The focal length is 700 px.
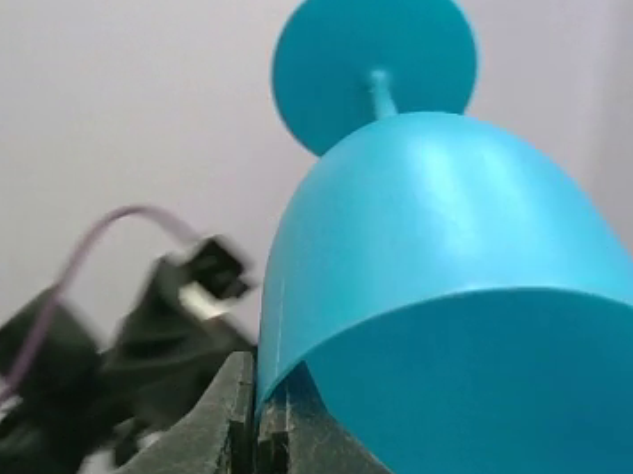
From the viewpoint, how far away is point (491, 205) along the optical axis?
12.1 centimetres

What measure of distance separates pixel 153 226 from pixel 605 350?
703 mm

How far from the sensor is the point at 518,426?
16.2cm

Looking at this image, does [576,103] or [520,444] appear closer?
[520,444]

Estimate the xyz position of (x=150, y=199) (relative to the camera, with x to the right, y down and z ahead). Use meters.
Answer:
(-0.190, -0.042, 0.799)

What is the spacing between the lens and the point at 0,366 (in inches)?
18.15

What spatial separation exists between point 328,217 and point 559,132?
873mm

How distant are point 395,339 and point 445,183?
59mm

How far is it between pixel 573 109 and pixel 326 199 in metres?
0.876

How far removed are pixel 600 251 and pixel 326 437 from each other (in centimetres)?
5.8

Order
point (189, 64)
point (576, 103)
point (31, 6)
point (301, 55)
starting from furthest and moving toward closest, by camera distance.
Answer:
point (576, 103), point (189, 64), point (31, 6), point (301, 55)

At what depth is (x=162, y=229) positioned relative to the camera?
0.808 metres

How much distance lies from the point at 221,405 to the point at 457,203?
5.3cm

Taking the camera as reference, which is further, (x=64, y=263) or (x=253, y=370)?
(x=64, y=263)

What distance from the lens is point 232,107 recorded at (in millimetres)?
802

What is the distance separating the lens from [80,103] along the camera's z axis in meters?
0.752

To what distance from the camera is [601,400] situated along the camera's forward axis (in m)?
0.151

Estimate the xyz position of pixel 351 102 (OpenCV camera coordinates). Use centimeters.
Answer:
(1.2, -4.8, 25.4)

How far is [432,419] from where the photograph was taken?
168 mm

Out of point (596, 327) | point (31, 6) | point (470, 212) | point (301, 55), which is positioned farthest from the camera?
point (31, 6)

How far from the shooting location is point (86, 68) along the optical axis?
746 millimetres

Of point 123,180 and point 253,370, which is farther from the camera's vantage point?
point 123,180

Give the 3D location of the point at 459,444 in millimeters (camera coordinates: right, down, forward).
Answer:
(34, 49, 164)
